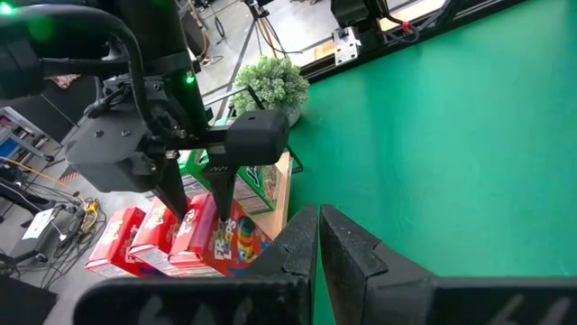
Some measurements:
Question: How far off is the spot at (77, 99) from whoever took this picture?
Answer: Roughly 4.840m.

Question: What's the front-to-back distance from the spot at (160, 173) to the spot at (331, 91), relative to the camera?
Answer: The spot at (331, 91) sits 0.424m further back.

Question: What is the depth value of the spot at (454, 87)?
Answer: 0.463m, roughly.

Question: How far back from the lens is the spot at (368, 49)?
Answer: Roughly 0.614m.

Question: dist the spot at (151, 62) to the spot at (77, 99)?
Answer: I get 5.897m.

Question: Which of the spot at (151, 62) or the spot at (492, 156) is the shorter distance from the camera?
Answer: Pretty sure it's the spot at (151, 62).

